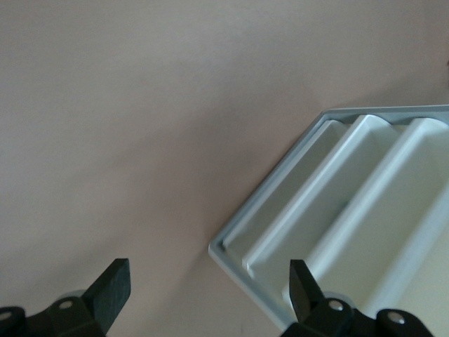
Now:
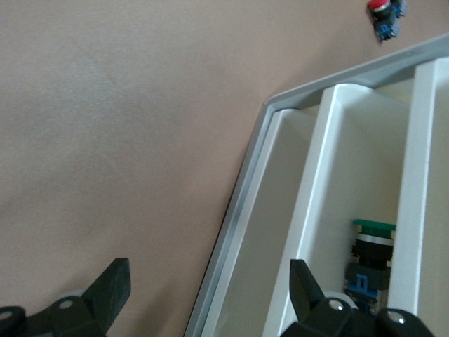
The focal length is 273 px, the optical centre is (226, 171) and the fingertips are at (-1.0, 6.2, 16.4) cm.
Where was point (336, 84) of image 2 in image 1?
[368, 114]
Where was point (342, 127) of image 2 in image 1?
[362, 142]
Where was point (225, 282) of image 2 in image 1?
[255, 209]
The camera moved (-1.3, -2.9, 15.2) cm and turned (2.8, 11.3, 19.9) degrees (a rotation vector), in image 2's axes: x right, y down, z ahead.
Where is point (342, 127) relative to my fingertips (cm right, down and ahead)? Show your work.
In image 1: (362, 142)
Lens distortion: small
Without the rotation = (362, 142) rotated by (-2.8, -11.3, -19.9) degrees = (286, 124)
Parallax in x = 286 - 342 = -56 px
Pixels from centre = 286 - 226 = 60 px
Depth = (focal length × move right - pixels from centre × move ahead) / parallax = (273 × (-1.3) - 60 × 15.2) / (-56) = (-354.9 - 912) / (-56) = -1266.9 / (-56) = 22.6 cm
Right of the camera = (x - centre x) × depth / focal length = (342 - 226) × 22.6 / 273 = 9.6 cm
Down from the camera = (y - centre y) × depth / focal length = (127 - 171) × 22.6 / 273 = -3.6 cm
Offset = (right, down, depth) - fingertips = (9.6, -3.6, 22.6) - (-1.0, 6.2, 16.4) = (10.6, -9.8, 6.2) cm
Is that point where the fingertips would close? no
